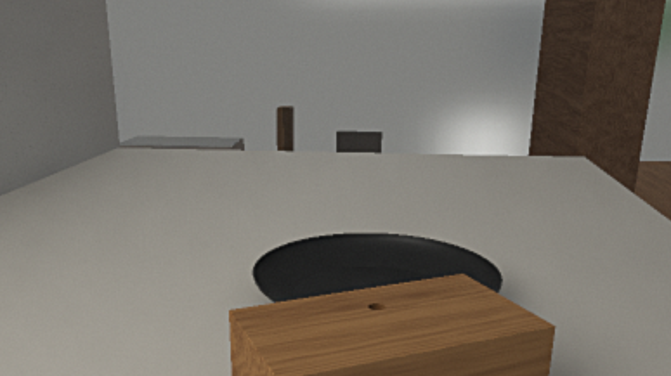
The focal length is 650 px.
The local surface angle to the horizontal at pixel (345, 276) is 1 deg.
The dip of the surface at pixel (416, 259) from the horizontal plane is 27 deg.
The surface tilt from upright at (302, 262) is 62 deg.
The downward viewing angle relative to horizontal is 13 deg.
